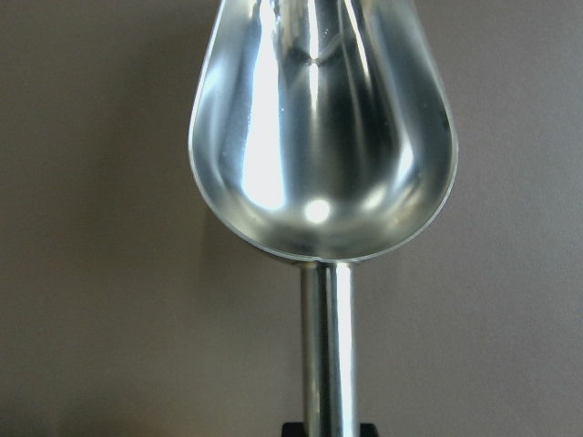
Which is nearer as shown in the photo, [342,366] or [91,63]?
[342,366]

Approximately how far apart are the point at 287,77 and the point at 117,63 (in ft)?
0.359

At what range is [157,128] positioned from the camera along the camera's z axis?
0.684 ft

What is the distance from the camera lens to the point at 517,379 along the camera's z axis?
0.196 m

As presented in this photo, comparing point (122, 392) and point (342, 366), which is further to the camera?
point (122, 392)

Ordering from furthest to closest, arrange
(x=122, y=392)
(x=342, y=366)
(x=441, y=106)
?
1. (x=122, y=392)
2. (x=441, y=106)
3. (x=342, y=366)

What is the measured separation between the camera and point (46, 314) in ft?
0.664

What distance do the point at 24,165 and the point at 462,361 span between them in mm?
232

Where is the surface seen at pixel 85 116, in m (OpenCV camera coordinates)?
(-0.103, -0.050, 0.209)

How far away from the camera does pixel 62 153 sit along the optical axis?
0.683ft

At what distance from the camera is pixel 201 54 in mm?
211

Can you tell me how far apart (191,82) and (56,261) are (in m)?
0.110

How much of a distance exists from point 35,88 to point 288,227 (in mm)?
165

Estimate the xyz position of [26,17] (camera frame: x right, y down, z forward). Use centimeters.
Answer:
(-13.6, -10.2, 21.4)

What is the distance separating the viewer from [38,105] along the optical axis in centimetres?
21.0

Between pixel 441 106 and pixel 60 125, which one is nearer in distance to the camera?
pixel 441 106

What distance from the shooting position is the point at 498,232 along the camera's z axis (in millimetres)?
201

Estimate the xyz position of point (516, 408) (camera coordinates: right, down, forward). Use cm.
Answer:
(10.4, 8.9, 19.5)

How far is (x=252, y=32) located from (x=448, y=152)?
8.0 centimetres

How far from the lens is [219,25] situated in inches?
5.62

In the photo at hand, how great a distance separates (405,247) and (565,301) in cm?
7.9

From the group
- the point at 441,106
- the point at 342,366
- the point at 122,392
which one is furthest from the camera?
the point at 122,392

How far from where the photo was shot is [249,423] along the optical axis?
197mm
